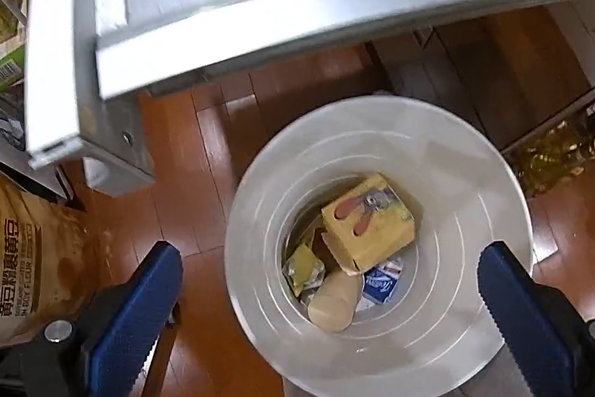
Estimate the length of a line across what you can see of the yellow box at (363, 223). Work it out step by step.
Real size ≈ 9.0 cm
Edge pixels: (344, 194), (387, 257)
Size in pixels = sqrt((387 - 344)^2 + (257 - 194)^2) = 76 px
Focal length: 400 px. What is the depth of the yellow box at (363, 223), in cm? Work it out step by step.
Depth = focal length * real size / size in pixels = 400 * 9.0 / 76 = 47.4 cm
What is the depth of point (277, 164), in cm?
36.1
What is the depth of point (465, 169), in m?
0.396
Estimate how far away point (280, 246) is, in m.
0.480
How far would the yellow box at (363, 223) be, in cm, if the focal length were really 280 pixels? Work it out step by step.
Depth = focal length * real size / size in pixels = 280 * 9.0 / 76 = 33.2 cm
